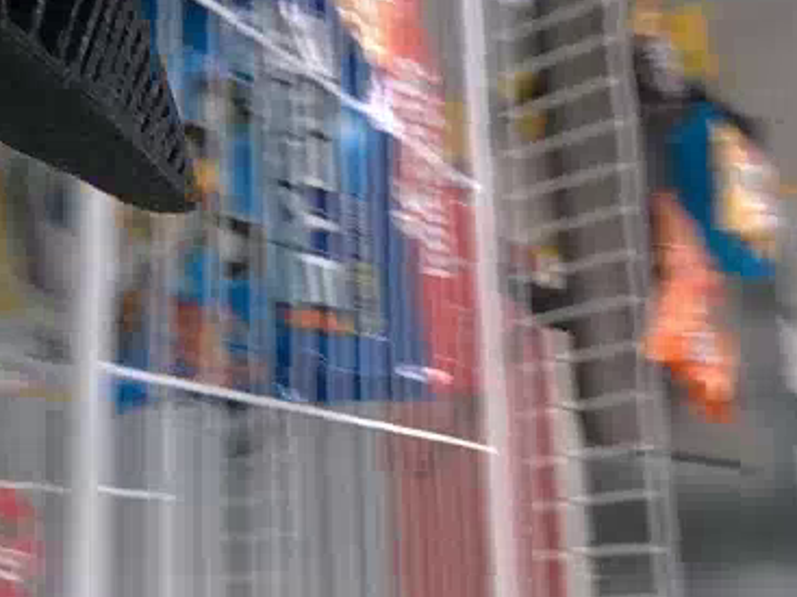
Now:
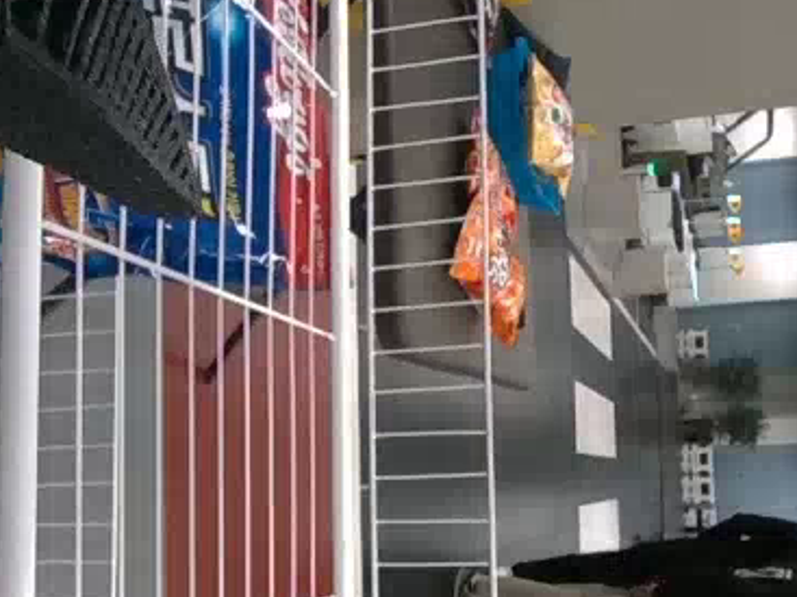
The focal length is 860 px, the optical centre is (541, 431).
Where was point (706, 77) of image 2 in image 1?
out of view
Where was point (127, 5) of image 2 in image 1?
on the gripper
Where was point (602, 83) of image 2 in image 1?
[796, 140]
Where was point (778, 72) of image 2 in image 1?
out of view
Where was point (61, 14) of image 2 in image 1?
on the gripper
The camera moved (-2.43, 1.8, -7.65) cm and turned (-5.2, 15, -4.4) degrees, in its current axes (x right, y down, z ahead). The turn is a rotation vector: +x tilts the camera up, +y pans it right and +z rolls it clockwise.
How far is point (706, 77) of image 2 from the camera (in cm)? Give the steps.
In image 1: out of view, so can't triangulate
Depth by eye ≈ 203.9 cm
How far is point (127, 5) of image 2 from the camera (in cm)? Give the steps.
In image 1: it moves with the camera, so can't triangulate
Depth by eye ≈ 12.8 cm
